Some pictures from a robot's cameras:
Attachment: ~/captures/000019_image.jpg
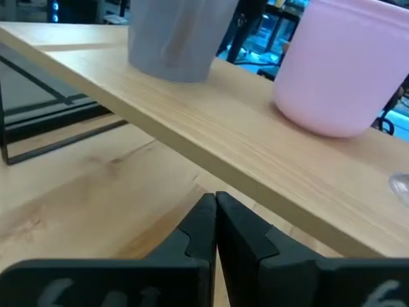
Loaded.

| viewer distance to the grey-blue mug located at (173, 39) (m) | 0.190 |
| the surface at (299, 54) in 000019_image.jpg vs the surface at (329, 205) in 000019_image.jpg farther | surface at (299, 54) in 000019_image.jpg |
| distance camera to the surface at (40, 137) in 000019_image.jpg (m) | 0.340 |
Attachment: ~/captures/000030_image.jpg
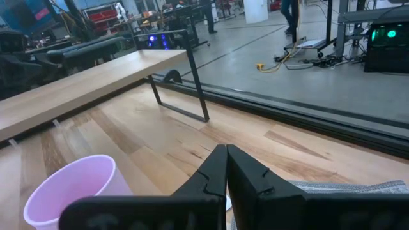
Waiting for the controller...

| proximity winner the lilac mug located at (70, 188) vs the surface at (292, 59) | lilac mug located at (70, 188) |
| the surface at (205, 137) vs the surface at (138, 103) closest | surface at (205, 137) |
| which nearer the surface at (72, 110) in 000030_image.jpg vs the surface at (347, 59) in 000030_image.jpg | surface at (72, 110) in 000030_image.jpg |
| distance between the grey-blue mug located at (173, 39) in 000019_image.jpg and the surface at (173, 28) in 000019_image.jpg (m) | 0.007 |
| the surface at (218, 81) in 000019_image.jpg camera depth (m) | 0.256 |
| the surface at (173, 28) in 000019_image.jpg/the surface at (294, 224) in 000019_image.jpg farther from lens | surface at (173, 28) in 000019_image.jpg |
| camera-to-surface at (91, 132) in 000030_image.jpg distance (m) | 0.514 |
